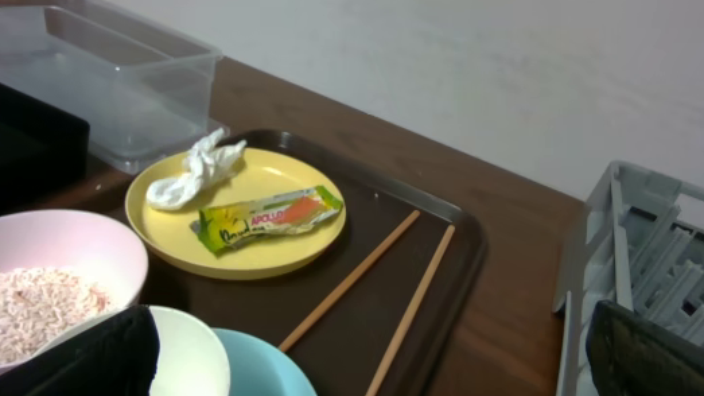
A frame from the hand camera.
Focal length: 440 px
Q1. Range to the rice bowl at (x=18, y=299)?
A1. 263 millimetres

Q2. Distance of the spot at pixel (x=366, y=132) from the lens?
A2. 610 millimetres

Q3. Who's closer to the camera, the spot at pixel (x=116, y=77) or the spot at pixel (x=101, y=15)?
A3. the spot at pixel (x=116, y=77)

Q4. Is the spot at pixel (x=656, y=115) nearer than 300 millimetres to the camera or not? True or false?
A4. false

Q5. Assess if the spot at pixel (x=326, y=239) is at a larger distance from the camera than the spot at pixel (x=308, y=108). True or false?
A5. false

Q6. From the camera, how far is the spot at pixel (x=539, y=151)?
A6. 566 millimetres

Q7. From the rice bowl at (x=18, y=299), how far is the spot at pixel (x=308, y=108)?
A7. 447 millimetres

